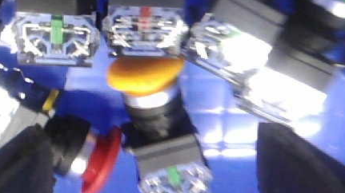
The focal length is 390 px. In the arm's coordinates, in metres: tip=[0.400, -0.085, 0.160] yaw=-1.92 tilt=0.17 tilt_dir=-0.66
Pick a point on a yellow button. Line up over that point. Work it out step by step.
Yellow button: pixel (144, 73)
Spot straight below the gripper: (141, 108)
Offset right in the picture ≈ 0.000 m
Offset up in the picture ≈ 0.018 m
Picture right, in the arm's axes = (cos(yaw), sin(yaw)) = (cos(-1.92), sin(-1.92)) = (-0.342, -0.940)
Picture up, in the arm's axes = (-sin(yaw), cos(yaw)) = (0.940, -0.342)
Move = offset right * picture right + offset up * picture up = 0.000 * (-0.342, -0.940) + 0.018 * (0.940, -0.342) = (0.017, -0.006) m
Goal = tip + move = (0.400, -0.085) + (0.017, -0.006) = (0.417, -0.091) m
Length of the move = sqrt(0.017^2 + (-0.006)^2) = 0.018 m
Lined up before moving (within 0.02 m)? 0.018 < 0.02, so yes
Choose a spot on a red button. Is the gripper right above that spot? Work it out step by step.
Red button: pixel (102, 163)
Spot straight below the gripper: (141, 108)
Offset right in the picture ≈ -0.018 m
Offset up in the picture ≈ -0.028 m
Picture right, in the arm's axes = (cos(yaw), sin(yaw)) = (cos(-1.92), sin(-1.92)) = (-0.342, -0.940)
Picture up, in the arm's axes = (-sin(yaw), cos(yaw)) = (0.940, -0.342)
Move = offset right * picture right + offset up * picture up = -0.018 * (-0.342, -0.940) + (-0.028) * (0.940, -0.342) = (-0.020, 0.026) m
Goal = tip + move = (0.400, -0.085) + (-0.020, 0.026) = (0.380, -0.059) m
Length of the move = sqrt((-0.020)^2 + 0.026^2) = 0.033 m
Lined up (within 0.02 m)? 0.033 >= 0.02, so no
